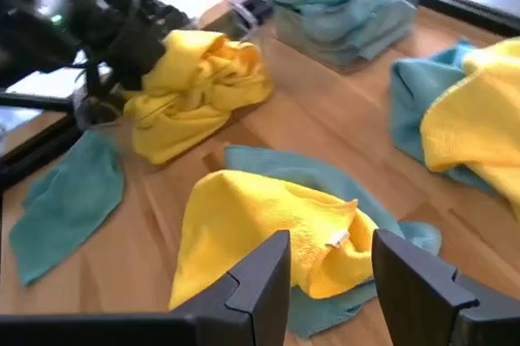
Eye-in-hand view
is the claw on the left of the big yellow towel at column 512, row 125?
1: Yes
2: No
1
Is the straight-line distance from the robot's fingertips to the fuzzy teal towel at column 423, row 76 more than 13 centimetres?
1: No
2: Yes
2
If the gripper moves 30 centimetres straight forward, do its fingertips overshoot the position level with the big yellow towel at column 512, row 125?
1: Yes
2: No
1
